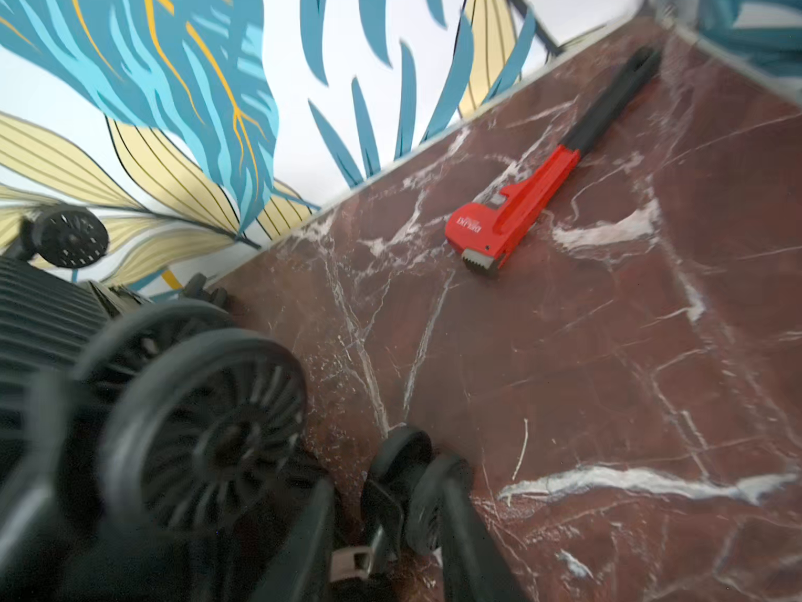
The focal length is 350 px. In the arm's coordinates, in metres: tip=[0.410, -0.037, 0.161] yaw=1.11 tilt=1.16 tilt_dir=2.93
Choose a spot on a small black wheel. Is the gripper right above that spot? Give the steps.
Small black wheel: pixel (450, 467)
Where the gripper would land: (515, 539)
Error right in the picture ~ -0.025 m
Error up in the picture ~ 0.032 m
Picture right, in the arm's axes = (cos(yaw), sin(yaw)) = (cos(1.11), sin(1.11)) = (0.445, 0.896)
Picture up, in the arm's axes = (-sin(yaw), cos(yaw)) = (-0.896, 0.445)
Move = error right * picture right + error up * picture up = -0.025 * (0.445, 0.896) + 0.032 * (-0.896, 0.445) = (-0.040, -0.008) m
New position = tip + move = (0.410, -0.037) + (-0.040, -0.008) = (0.370, -0.045) m
Distance to move = sqrt((-0.040)**2 + (-0.008)**2) = 0.041 m
Lined up (within 0.02 m)? 0.041 >= 0.02, so no
